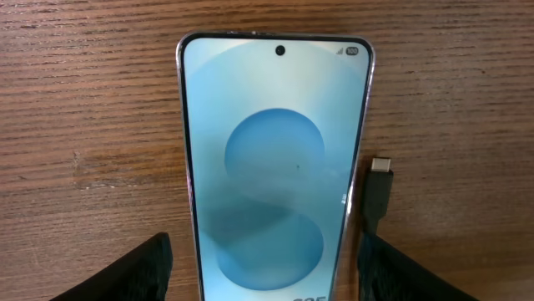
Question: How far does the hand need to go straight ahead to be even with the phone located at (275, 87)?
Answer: About 2.3cm, forward only.

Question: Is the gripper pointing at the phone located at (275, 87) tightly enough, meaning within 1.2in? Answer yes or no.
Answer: No.

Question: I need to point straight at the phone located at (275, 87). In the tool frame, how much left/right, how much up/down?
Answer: You'd move 0.4cm to the right and 5.1cm up.

